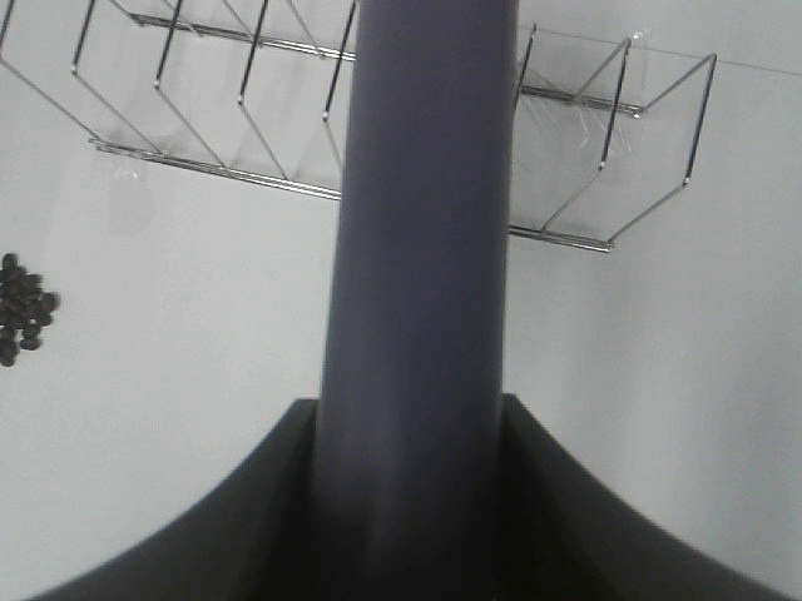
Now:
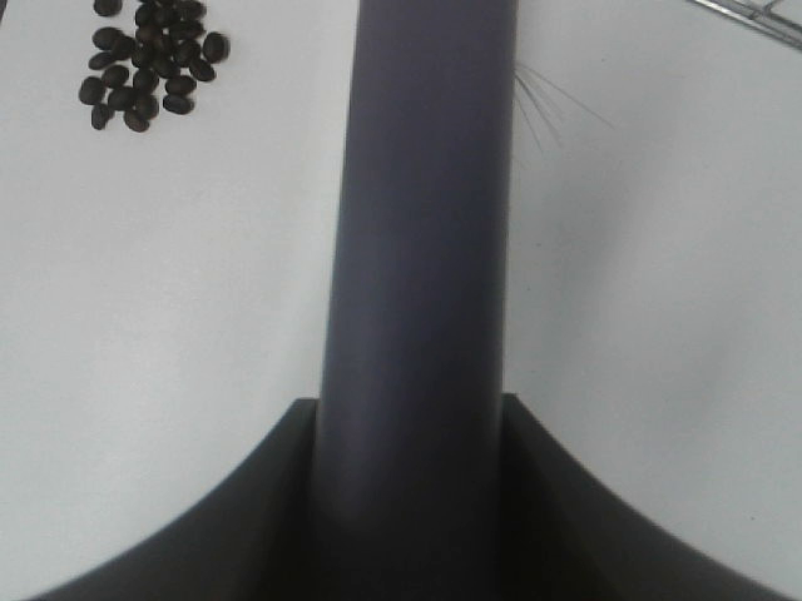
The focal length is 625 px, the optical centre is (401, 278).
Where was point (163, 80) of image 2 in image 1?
[20, 330]
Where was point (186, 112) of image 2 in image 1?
[36, 347]
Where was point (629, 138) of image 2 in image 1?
hidden
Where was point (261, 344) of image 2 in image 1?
[102, 499]
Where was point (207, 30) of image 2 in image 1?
[44, 292]
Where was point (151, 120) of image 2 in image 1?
[15, 357]
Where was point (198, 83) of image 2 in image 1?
[42, 327]
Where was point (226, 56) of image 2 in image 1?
[60, 306]
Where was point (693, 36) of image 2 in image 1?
hidden
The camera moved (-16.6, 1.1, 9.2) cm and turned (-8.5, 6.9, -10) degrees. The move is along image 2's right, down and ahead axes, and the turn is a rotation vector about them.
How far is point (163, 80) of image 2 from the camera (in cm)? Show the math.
Same point in image 1: (20, 330)
Lens distortion: small
Corrected for the turn = (20, 330) rotated by (8.5, -6.9, 10) degrees = (-90, 158)
Disparity in x = -90 − 163 = -253 px
Pixels from centre = -90 − 401 = -491 px
Depth = (focal length × move right − pixels from centre × move ahead) / disparity = (625 × (-16.6) − (-491) × 9.2) / (-253) = (-10375 − (-4517.2)) / (-253) = -5857.8 / (-253) = 23.2 cm
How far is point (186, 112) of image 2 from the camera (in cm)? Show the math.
Same point in image 1: (36, 347)
Lens distortion: small
Corrected for the turn = (36, 347) rotated by (8.5, -6.9, 10) degrees = (-73, 179)
Disparity in x = -73 − 186 = -259 px
Pixels from centre = -73 − 401 = -474 px
Depth = (focal length × move right − pixels from centre × move ahead) / disparity = (625 × (-16.6) − (-474) × 9.2) / (-259) = (-10375 − (-4360.8)) / (-259) = -6014.2 / (-259) = 23.2 cm
